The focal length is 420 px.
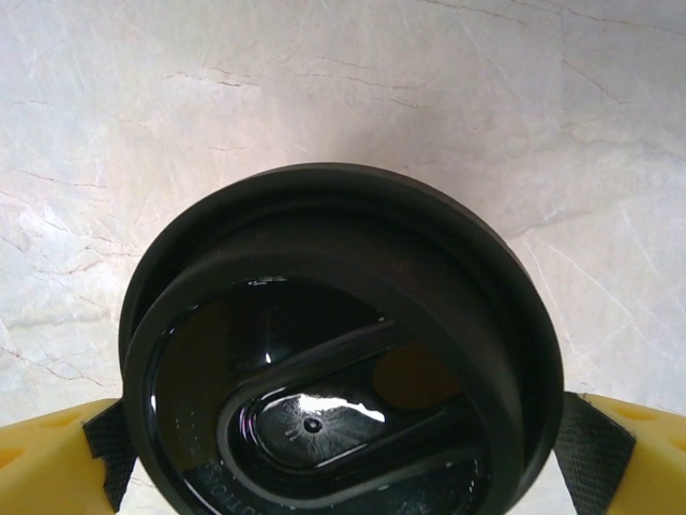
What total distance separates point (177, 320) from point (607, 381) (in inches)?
7.73

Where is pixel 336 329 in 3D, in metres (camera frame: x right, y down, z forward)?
(0.000, 0.012, 0.072)

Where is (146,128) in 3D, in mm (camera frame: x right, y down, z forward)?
(-85, -58, 185)

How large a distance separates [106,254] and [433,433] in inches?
7.48

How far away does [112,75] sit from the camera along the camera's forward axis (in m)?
0.179

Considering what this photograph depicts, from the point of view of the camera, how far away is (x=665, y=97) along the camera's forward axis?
0.498 ft

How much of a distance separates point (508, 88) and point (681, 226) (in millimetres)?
88

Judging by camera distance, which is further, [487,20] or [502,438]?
[487,20]

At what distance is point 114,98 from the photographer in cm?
18.2

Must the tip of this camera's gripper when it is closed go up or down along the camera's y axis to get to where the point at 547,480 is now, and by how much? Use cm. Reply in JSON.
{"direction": "down", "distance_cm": 7.8}

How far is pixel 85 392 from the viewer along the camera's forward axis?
0.788ft

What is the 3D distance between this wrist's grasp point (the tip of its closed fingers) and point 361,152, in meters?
0.114

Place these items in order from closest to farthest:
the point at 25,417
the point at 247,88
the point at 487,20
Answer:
the point at 487,20 → the point at 247,88 → the point at 25,417

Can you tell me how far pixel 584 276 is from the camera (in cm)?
17.7

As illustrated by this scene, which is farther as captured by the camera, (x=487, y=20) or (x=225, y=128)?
(x=225, y=128)

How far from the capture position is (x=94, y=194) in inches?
7.83

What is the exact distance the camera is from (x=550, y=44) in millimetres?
152

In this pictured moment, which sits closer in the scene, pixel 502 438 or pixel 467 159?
pixel 502 438

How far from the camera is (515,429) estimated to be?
68 millimetres

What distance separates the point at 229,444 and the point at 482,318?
0.181 feet

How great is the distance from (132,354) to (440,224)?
6.1 cm

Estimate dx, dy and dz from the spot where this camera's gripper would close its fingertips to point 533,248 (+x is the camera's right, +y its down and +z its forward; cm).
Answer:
(8.1, -4.0, 8.4)

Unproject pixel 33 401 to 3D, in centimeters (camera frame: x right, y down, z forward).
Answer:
(-18.1, 8.5, 24.9)

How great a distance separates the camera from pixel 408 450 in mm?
79

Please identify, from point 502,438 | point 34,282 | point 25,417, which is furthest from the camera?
point 25,417

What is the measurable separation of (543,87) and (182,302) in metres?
0.152

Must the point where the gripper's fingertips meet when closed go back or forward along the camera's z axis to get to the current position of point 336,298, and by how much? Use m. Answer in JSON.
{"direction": "back", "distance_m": 0.024}
